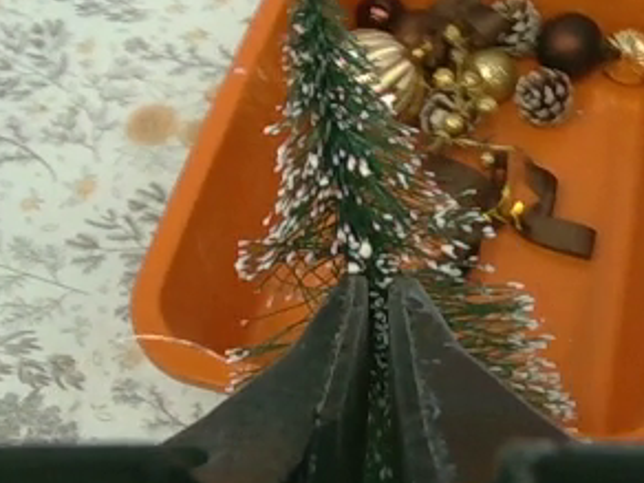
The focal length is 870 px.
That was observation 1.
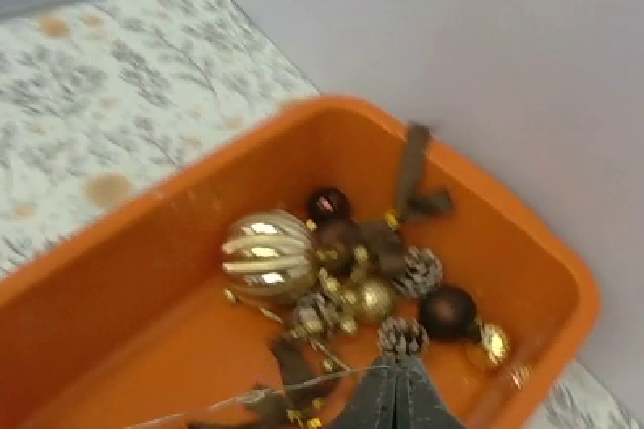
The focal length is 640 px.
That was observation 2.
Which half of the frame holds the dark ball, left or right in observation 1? Right
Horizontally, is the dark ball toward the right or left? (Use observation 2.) Right
